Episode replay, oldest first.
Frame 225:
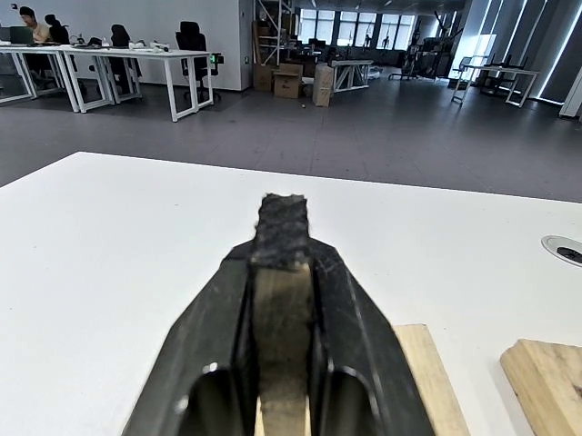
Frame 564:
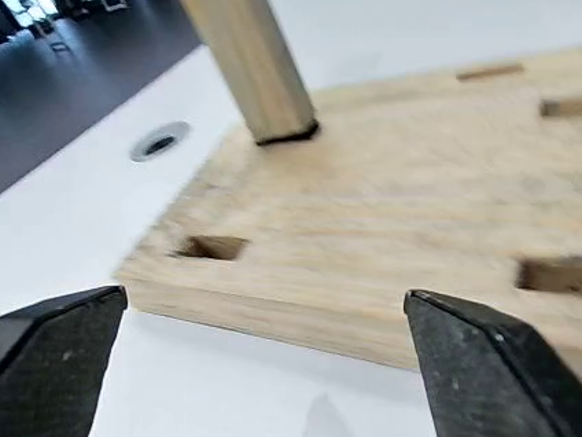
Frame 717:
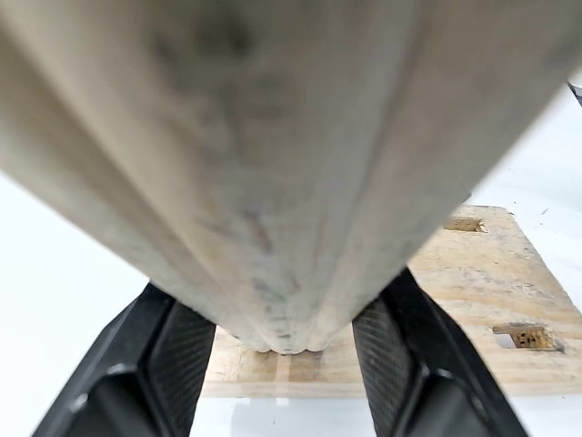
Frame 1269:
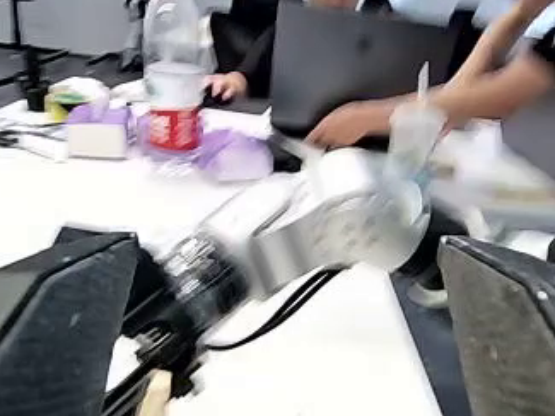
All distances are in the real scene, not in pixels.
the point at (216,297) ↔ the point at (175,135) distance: 602 mm.
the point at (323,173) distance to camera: 306 mm.
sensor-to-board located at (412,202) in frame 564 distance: 164 mm.
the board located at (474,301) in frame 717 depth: 140 mm.
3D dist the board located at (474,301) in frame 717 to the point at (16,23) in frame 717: 174 mm.
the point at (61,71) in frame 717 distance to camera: 25 mm.
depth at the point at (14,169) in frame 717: 32 mm.
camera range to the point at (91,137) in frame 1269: 817 mm.
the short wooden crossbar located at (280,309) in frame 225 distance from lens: 61 mm.
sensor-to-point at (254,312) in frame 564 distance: 161 mm.
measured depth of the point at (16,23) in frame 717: 23 mm.
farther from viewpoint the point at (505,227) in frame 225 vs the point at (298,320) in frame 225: The point at (505,227) in frame 225.
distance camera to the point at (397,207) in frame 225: 364 mm.
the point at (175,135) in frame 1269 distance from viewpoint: 834 mm.
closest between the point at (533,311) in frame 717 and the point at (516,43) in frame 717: The point at (516,43) in frame 717.
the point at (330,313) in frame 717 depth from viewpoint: 70 mm.
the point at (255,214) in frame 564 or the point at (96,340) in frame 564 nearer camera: The point at (96,340) in frame 564.
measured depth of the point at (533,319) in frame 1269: 63 mm.
